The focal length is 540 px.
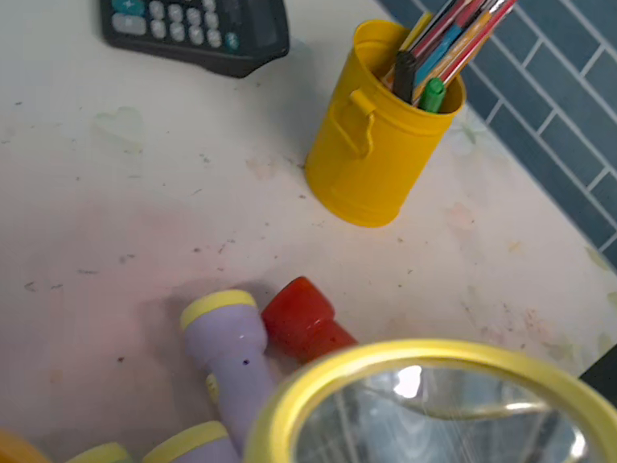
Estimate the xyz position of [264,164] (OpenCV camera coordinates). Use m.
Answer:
(-0.032, -0.046, 0.481)

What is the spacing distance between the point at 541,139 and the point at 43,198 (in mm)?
534

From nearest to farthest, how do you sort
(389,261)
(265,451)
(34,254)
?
1. (265,451)
2. (34,254)
3. (389,261)

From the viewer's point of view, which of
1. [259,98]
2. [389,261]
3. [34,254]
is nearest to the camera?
[34,254]

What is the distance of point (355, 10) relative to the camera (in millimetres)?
695

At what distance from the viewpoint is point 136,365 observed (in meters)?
0.34

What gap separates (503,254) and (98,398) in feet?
1.24

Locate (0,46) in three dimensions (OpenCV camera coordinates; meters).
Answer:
(-0.206, -0.113, 0.461)

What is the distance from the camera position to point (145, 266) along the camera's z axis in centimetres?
38.3

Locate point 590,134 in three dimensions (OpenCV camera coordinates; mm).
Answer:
(330, -107, 615)

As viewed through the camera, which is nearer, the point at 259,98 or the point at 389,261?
the point at 389,261

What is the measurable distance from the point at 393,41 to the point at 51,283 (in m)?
0.29

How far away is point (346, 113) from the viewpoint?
0.42 meters

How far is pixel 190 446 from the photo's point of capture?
0.27 meters

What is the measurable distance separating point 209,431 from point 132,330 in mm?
96

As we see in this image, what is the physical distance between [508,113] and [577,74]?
0.10 meters

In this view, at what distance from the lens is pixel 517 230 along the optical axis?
0.56 meters

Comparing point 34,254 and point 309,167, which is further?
point 309,167

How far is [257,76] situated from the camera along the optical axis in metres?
0.55

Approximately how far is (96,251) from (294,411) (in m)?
0.33

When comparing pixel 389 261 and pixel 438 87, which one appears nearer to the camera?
pixel 438 87

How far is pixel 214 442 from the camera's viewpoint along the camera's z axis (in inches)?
11.00

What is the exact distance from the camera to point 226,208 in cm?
43.8
